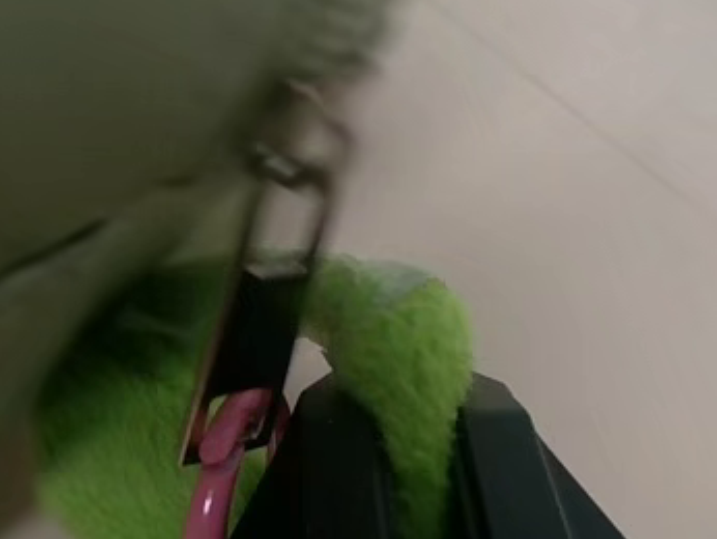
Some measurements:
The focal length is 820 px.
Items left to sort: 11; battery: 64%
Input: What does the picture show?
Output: A fuzzy green item with a metal pull and a pink loop is close to the camera, with dark gripper jaws at the bottom and a pale surface behind.
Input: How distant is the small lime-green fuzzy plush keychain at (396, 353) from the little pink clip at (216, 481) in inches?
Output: 1.2
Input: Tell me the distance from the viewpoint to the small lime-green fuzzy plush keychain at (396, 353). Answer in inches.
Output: 2.9
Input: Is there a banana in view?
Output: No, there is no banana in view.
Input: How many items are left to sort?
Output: There are 11 items left to sort.
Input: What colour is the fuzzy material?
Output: The fuzzy material is bright green.
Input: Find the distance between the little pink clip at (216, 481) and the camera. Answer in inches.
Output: 3.6
